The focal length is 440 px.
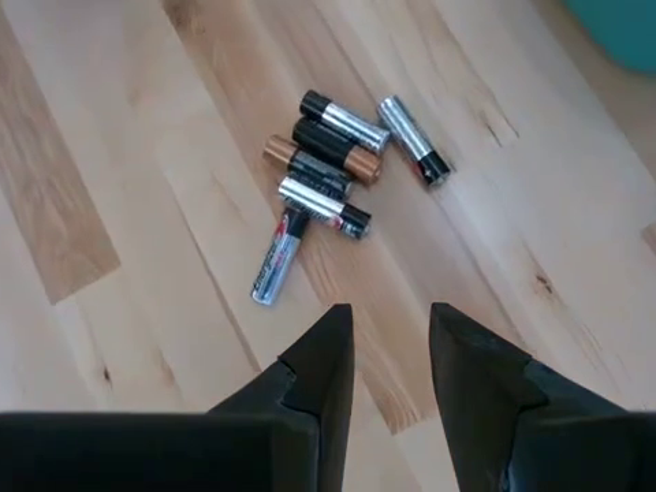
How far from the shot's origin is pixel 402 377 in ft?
0.71

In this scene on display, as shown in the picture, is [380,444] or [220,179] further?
[220,179]

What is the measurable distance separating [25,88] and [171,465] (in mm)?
310

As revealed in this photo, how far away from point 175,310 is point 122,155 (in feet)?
0.31

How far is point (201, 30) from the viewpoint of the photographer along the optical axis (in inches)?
10.19

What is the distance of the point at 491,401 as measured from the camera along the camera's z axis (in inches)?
2.62

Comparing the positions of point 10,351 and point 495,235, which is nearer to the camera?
point 495,235

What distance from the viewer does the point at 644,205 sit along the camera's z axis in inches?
8.26

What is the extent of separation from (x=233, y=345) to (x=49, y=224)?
129 mm

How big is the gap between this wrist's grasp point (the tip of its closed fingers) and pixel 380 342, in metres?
0.12

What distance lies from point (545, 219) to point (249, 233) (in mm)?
152

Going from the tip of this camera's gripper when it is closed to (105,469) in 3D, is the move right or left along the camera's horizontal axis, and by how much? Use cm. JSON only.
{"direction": "left", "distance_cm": 3.4}

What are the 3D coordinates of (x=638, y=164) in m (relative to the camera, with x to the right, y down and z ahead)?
(0.155, -0.041, 0.212)

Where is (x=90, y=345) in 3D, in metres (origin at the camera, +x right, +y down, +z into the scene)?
(-0.129, 0.054, 0.244)

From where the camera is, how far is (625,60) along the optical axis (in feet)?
0.70

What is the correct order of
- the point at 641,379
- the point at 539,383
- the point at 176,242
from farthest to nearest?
the point at 176,242, the point at 641,379, the point at 539,383

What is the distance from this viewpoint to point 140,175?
0.829 ft

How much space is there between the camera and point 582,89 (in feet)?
0.73

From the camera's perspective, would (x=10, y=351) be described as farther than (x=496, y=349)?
Yes

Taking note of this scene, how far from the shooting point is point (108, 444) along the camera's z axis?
3.7cm

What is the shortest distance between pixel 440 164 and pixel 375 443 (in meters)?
0.14

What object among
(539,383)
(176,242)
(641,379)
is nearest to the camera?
(539,383)

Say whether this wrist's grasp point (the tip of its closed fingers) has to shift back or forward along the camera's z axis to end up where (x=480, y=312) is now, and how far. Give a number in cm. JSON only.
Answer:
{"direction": "forward", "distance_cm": 10.7}

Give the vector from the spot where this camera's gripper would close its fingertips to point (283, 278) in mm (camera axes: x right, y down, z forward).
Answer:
(-37, -4, 117)

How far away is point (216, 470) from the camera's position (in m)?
0.04

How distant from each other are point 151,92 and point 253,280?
0.13 m

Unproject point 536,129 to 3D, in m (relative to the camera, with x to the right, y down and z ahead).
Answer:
(0.107, -0.060, 0.223)
